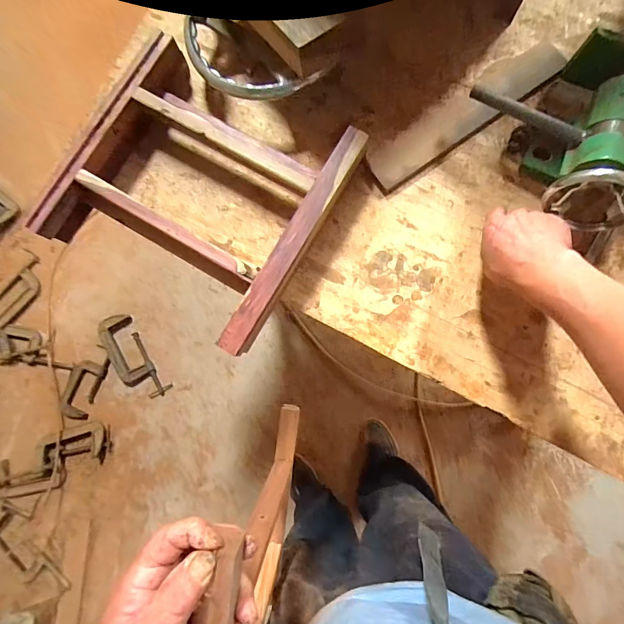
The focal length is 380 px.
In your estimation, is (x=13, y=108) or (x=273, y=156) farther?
(x=13, y=108)

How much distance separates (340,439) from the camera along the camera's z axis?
1.177 metres

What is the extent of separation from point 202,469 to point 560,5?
1.363m

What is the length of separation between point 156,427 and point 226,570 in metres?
1.058

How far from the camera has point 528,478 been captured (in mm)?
1108

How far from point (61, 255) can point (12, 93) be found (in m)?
0.627

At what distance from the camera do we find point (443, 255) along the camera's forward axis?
1.698 feet

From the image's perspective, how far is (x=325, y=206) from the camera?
1.552 ft

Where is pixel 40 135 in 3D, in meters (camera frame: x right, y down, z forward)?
(-0.977, -0.635, 1.362)

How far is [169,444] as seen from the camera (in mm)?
1215

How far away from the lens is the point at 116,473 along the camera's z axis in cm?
122.2

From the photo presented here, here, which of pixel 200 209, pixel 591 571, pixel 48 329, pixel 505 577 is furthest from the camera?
pixel 48 329

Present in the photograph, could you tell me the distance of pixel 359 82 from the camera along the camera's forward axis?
21.89 inches

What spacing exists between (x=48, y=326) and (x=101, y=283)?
21.7 cm

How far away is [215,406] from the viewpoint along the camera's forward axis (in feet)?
4.020

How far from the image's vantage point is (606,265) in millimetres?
499

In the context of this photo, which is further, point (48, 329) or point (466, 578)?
point (48, 329)

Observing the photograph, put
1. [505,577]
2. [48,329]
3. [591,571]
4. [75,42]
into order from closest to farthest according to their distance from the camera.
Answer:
1. [505,577]
2. [591,571]
3. [48,329]
4. [75,42]

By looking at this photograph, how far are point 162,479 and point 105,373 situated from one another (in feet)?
1.289

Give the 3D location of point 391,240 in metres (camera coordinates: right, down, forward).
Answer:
(0.110, -0.099, 0.525)

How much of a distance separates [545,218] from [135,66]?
548mm

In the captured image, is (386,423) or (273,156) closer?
(273,156)

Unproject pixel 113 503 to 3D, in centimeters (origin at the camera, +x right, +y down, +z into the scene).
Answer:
(-63.7, 61.4, 121.3)
